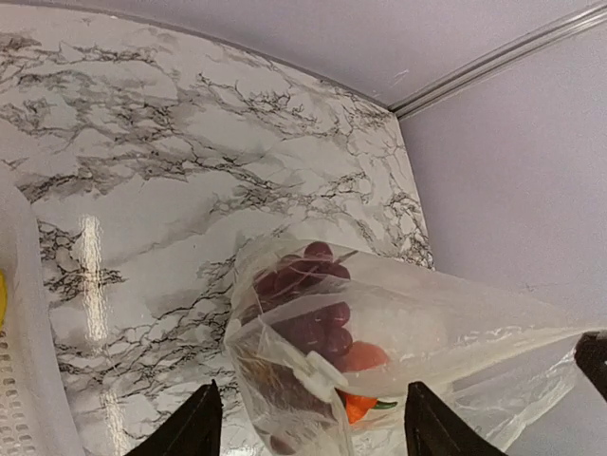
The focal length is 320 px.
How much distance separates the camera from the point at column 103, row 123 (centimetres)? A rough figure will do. 26 centimetres
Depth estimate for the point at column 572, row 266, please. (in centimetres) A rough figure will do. 44 centimetres
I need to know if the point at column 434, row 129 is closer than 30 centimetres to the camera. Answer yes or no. no
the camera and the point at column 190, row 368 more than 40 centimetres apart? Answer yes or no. no
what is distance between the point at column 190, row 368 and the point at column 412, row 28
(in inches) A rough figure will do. 23 inches
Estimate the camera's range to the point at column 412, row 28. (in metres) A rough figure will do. 0.45 metres
